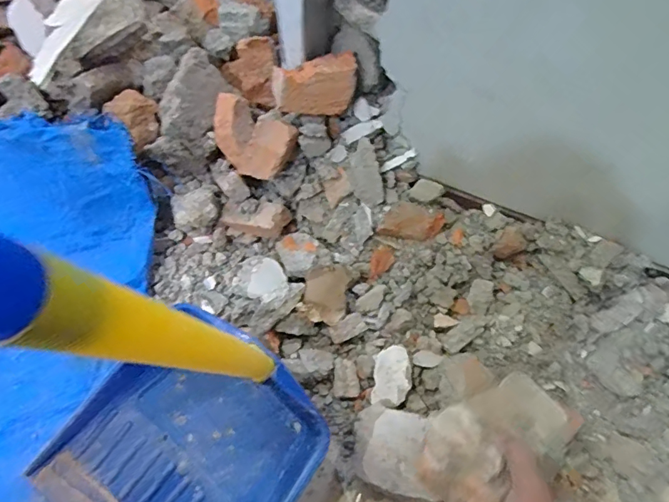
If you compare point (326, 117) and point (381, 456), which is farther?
point (326, 117)

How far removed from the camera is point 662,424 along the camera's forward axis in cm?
58.7

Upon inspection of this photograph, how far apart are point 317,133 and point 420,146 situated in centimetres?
13.3

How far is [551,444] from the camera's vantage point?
0.455 m

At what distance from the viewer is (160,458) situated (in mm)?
556

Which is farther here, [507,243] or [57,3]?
[57,3]

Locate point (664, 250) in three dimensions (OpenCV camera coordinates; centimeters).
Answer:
(40.1, -0.1, 58.4)

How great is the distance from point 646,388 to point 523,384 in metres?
0.204

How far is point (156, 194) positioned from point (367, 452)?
42.2cm

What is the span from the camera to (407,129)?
593mm

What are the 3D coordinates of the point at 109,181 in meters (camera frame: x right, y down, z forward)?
(-0.304, -0.094, 0.645)

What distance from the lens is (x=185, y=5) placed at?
69.3 cm

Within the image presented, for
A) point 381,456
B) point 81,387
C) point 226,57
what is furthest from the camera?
point 226,57

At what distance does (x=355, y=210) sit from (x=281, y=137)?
0.138 m

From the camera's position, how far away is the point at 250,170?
1.971 ft

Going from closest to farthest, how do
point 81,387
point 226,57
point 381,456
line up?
point 381,456
point 81,387
point 226,57

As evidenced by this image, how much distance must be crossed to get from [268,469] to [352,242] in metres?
0.298

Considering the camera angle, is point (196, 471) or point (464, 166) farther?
point (464, 166)

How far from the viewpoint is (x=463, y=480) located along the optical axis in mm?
441

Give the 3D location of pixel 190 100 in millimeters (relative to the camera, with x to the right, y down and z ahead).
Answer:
(-183, -192, 608)

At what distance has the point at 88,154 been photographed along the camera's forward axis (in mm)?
625

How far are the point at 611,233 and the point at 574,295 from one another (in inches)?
3.47

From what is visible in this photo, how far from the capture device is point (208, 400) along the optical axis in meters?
0.572
